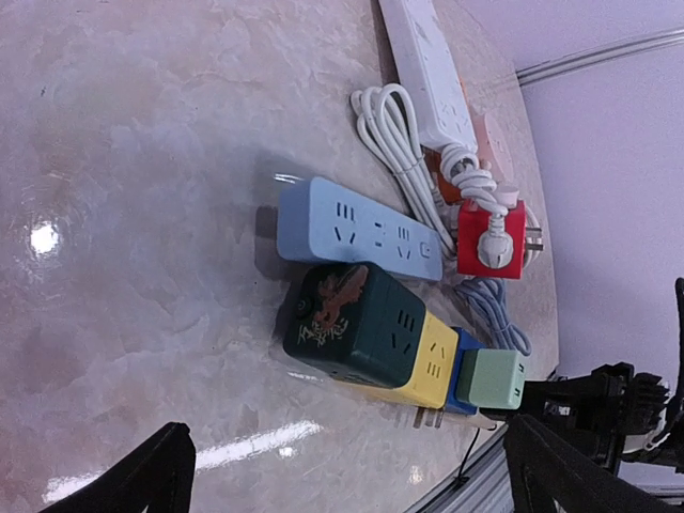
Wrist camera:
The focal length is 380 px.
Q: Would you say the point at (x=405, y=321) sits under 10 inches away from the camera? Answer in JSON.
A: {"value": true}
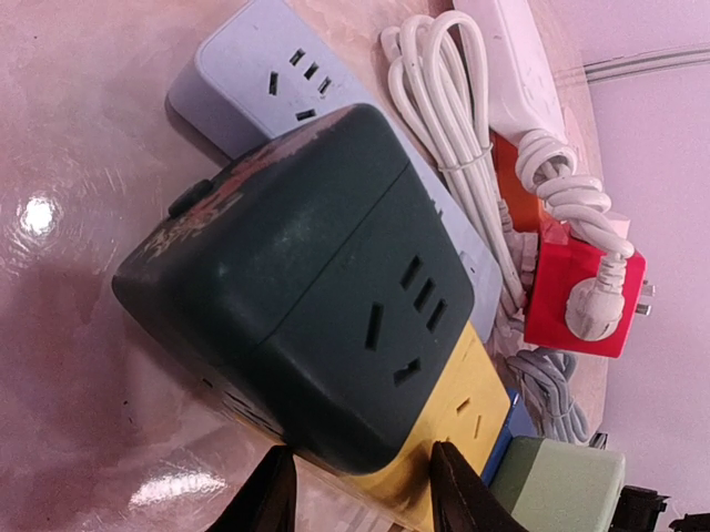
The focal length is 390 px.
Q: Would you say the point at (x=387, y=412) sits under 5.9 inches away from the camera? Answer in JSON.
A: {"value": true}
